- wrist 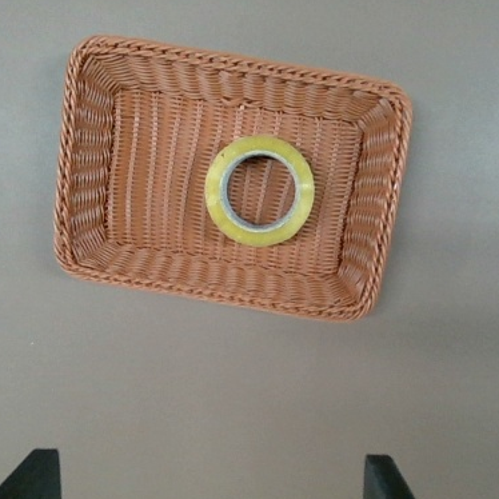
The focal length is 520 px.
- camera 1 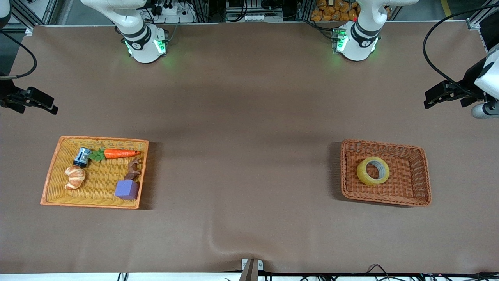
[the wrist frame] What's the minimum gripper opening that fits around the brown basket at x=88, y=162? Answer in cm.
24.5 centimeters.
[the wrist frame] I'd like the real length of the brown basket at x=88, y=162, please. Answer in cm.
34.4 centimeters.
